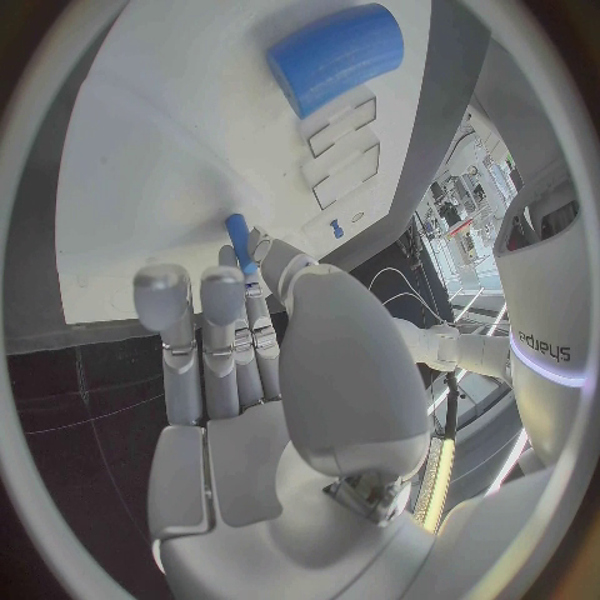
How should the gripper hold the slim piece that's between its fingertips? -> Gently but firmly, between thumb and fingertip.
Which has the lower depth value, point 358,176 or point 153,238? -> point 153,238
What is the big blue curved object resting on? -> It's resting on the white table surface.
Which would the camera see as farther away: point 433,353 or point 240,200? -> point 433,353
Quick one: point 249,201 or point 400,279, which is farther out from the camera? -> point 400,279
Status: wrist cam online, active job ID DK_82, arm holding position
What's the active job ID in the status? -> The active job ID is DK_82.
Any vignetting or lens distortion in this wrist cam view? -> Yes, it has a strong fisheye look with a circular rim around the edge.
